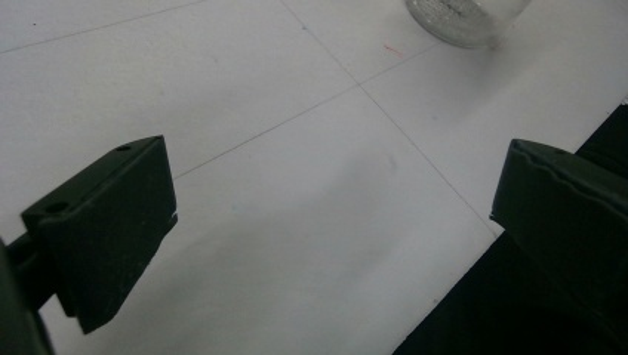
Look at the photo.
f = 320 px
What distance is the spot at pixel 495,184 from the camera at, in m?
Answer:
Roughly 0.172 meters.
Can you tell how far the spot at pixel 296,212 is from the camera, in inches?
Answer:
Maybe 5.4 inches.
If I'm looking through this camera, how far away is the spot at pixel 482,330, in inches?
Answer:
Somewhere near 5.3 inches.
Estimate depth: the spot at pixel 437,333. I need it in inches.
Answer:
That's 5.0 inches.
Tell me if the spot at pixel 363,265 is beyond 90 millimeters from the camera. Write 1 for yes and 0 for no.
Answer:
1
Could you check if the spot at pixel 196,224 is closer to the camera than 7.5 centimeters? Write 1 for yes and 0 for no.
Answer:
0
